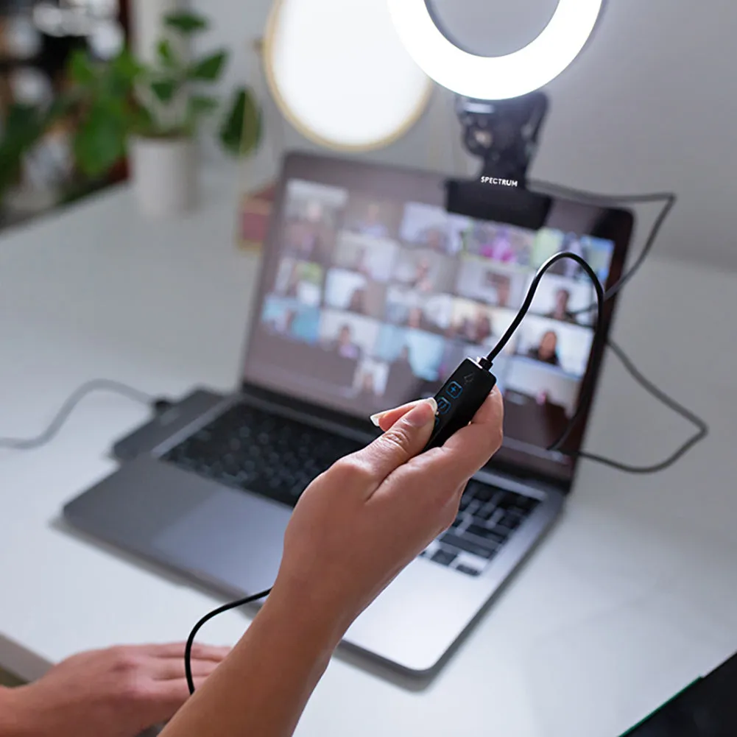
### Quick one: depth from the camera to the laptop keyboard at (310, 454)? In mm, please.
That's 980 millimetres.

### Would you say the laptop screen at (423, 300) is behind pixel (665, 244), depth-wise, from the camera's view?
No

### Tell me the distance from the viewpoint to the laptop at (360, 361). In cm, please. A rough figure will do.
Looks like 102 centimetres.

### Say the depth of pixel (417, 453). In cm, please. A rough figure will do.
Somewhere near 72 centimetres.

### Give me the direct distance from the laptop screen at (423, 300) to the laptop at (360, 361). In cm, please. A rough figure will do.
My estimate is 7 centimetres.

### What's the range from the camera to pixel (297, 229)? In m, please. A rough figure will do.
1.05 metres.

